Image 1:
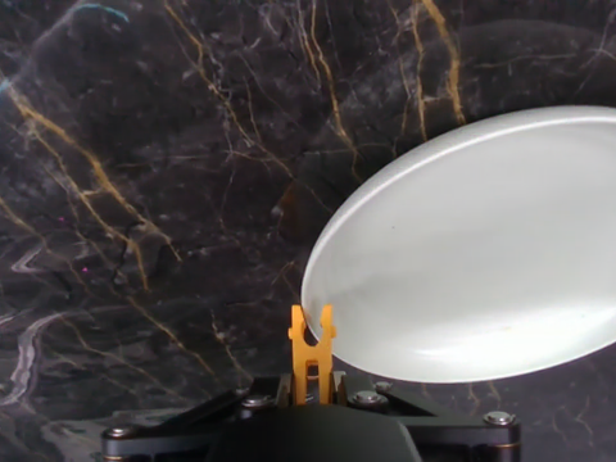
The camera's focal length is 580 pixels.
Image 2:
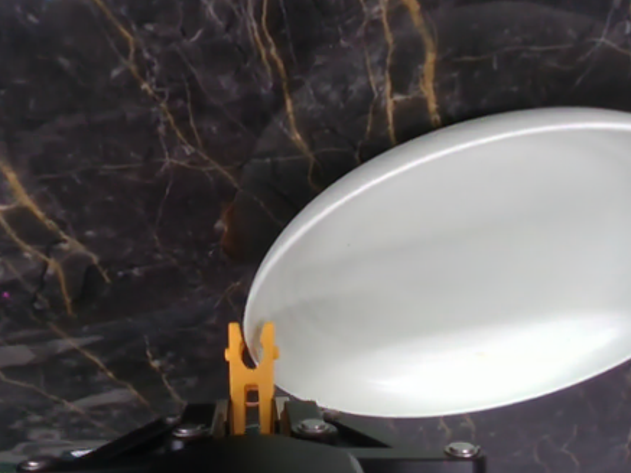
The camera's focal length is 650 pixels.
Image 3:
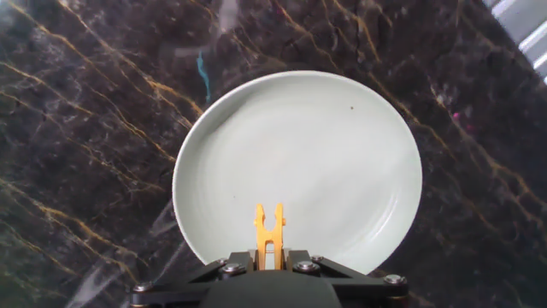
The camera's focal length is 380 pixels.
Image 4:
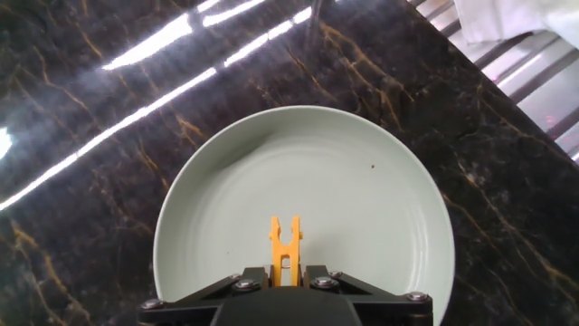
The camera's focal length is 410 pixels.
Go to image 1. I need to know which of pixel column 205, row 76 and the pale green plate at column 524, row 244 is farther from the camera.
the pale green plate at column 524, row 244
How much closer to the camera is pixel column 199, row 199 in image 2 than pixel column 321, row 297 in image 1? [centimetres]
4.3 centimeters
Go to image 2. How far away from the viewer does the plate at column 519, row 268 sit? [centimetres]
about 30.2 centimeters
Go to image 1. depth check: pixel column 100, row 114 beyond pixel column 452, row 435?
yes
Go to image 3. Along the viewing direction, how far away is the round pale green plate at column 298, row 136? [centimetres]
about 31.6 centimeters
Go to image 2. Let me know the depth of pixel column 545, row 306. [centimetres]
about 32.8 centimeters
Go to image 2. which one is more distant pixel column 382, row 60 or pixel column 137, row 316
pixel column 137, row 316
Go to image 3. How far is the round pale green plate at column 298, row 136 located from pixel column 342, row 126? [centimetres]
about 3.6 centimeters
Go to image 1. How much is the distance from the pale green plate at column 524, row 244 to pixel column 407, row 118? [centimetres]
about 10.7 centimeters
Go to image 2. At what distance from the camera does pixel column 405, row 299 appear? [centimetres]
about 30.8 centimeters
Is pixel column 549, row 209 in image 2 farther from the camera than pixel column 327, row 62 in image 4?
no
